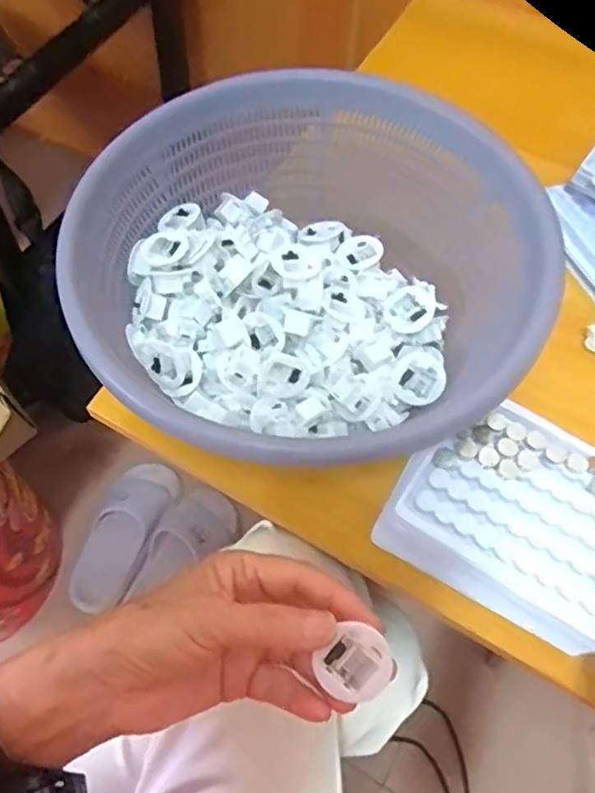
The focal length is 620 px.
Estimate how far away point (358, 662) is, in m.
0.26
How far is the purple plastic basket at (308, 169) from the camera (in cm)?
41.5
